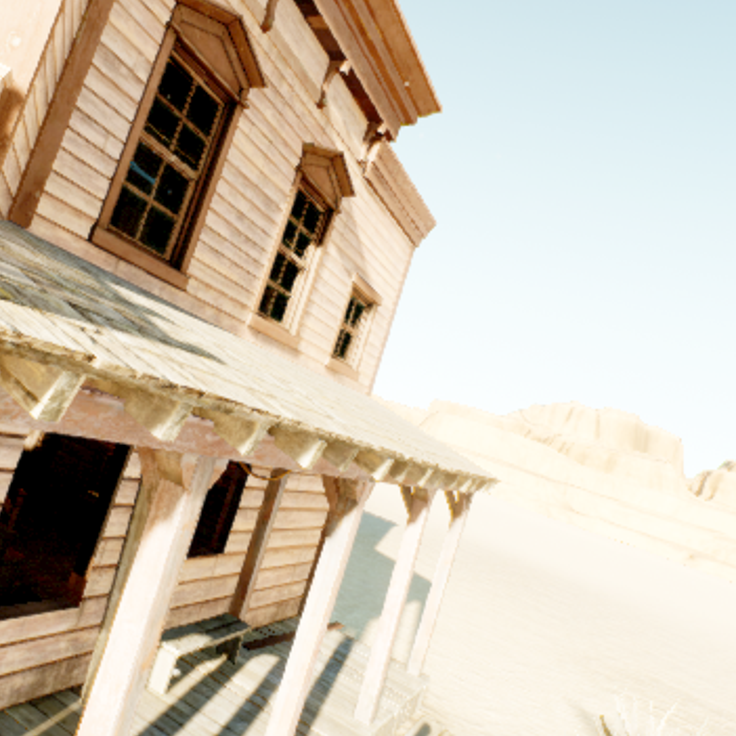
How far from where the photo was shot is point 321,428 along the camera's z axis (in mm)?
3694

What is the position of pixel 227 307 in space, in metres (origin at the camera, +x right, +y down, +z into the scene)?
(-1.45, -0.63, 6.65)

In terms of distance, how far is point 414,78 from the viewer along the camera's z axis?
8363 millimetres

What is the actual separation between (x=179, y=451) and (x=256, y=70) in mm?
4218

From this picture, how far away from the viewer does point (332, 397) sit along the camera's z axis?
664 cm

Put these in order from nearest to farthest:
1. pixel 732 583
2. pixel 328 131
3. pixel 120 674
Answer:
1. pixel 120 674
2. pixel 328 131
3. pixel 732 583

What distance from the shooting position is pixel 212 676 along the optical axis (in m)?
7.28

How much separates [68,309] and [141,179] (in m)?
10.4

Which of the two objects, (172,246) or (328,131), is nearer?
(172,246)

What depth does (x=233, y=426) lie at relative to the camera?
3.22 meters

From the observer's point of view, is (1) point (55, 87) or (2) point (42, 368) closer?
(2) point (42, 368)

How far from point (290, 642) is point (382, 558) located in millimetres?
12025

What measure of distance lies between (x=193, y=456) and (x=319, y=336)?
5.76 metres

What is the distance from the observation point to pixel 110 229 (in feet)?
16.1

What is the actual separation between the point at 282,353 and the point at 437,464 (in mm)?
2475

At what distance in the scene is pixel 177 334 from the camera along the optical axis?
375cm

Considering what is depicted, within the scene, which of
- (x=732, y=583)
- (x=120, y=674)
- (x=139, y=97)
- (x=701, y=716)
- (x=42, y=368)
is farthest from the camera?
(x=732, y=583)

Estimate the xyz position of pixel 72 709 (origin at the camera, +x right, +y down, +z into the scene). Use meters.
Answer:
(-2.52, 2.87, 5.55)

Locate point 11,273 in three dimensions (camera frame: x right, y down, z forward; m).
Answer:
(-1.37, -0.36, 2.36)

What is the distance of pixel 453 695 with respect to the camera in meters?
11.2

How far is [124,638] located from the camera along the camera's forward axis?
315 cm

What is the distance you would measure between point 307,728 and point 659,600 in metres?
35.7

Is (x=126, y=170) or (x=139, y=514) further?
(x=139, y=514)
